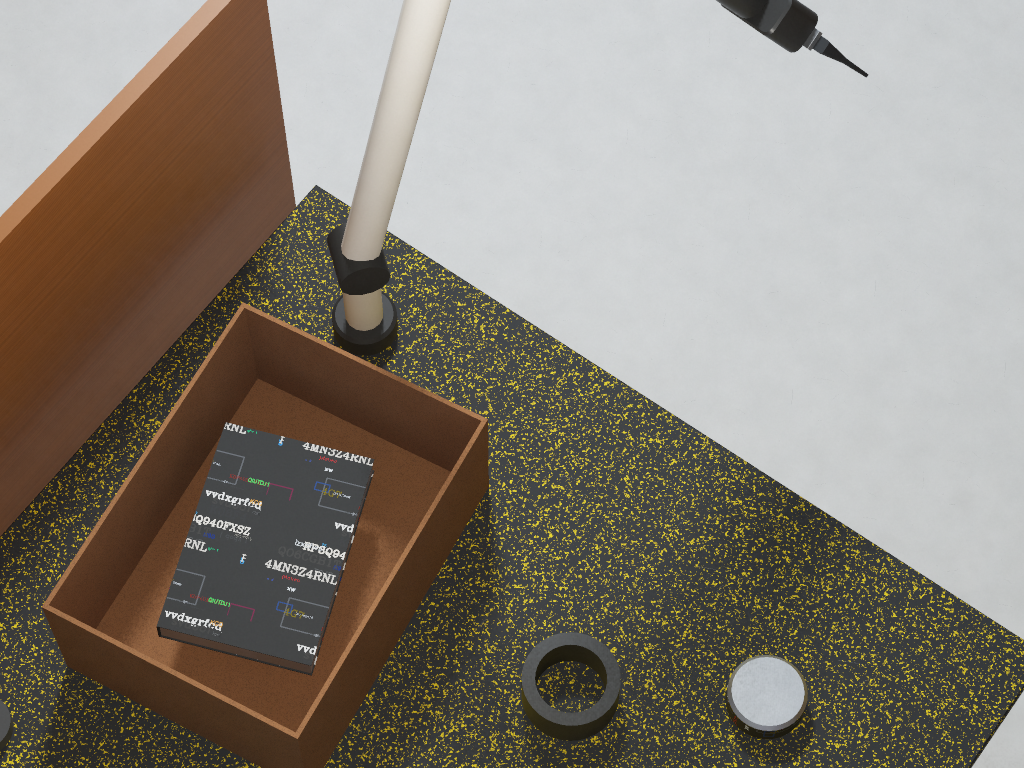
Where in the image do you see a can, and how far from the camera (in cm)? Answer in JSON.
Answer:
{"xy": [766, 697], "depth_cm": 267.8}

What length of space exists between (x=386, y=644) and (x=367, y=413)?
10.65 inches

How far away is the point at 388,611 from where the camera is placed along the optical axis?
263.8 centimetres

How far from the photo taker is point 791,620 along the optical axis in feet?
9.038

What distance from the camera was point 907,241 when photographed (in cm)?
371.5

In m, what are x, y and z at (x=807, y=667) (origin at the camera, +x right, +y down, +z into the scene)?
(0.318, 0.305, 2.730)

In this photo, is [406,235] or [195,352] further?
[406,235]

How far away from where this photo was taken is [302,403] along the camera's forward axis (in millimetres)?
2869

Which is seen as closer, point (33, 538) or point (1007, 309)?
point (33, 538)

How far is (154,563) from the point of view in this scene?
9.120 ft

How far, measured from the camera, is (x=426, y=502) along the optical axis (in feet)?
9.232

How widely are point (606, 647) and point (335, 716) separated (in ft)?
0.975

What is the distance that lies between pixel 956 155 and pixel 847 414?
470 millimetres

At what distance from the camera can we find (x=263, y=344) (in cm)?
279.3

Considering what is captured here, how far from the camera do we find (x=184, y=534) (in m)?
2.796

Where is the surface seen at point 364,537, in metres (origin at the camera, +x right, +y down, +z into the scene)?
(-0.162, 0.169, 2.795)

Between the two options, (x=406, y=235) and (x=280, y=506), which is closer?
(x=280, y=506)

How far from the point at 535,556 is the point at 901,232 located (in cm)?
115.7
